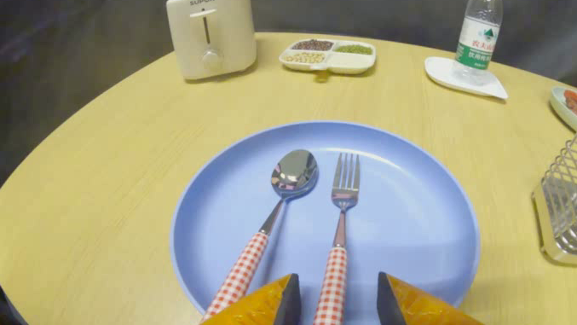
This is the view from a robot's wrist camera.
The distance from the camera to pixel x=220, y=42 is 14.8 in.
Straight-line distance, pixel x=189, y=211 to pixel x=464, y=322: 7.2 in.
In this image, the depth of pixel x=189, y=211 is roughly 7.5 in.
